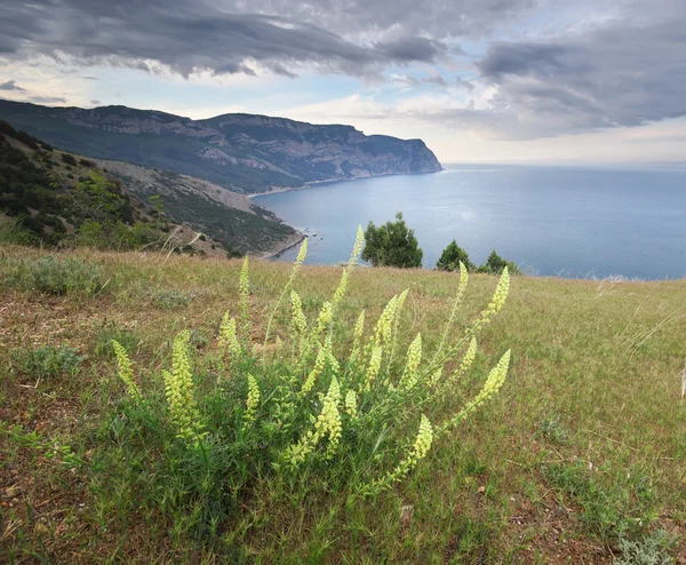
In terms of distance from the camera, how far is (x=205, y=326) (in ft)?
18.6

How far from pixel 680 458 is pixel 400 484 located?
3.17 m

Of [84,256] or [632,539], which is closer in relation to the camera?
[632,539]

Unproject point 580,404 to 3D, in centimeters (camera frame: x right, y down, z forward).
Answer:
(310, 159, 465)

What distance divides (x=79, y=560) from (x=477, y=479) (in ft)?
9.75

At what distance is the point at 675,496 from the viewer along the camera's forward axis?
3.17 metres

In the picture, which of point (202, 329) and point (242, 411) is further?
point (202, 329)

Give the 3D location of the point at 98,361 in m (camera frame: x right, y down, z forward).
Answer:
(-2.73, 0.89, 3.99)

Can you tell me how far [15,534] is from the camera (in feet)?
6.98

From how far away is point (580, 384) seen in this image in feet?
17.2

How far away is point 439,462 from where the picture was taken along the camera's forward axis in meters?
3.23

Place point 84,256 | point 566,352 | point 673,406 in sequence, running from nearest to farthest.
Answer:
point 673,406 → point 566,352 → point 84,256

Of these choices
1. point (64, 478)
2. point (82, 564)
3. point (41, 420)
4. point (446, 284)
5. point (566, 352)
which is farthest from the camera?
point (446, 284)

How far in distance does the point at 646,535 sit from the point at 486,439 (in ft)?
4.30

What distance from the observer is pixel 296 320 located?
3.22m

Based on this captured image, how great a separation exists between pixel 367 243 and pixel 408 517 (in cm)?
4218

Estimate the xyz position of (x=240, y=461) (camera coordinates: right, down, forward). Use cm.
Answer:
(-76, 132, 264)

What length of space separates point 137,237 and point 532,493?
3814cm

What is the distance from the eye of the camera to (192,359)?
14.6ft

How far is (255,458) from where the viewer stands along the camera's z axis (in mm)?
2770

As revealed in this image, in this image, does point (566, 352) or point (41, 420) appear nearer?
point (41, 420)

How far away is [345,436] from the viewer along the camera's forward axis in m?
2.99

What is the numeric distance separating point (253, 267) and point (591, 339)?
29.9 ft
